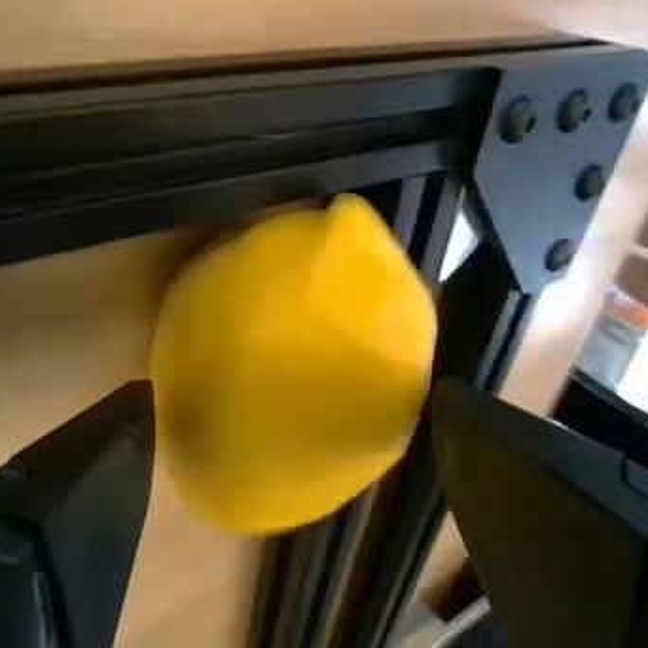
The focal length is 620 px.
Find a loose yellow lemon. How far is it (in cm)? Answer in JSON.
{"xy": [290, 376], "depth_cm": 10.1}
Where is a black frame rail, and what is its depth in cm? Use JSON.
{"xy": [8, 137], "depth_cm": 8.1}
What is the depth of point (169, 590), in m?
0.21
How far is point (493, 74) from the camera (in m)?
0.12
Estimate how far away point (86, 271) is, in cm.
12.6
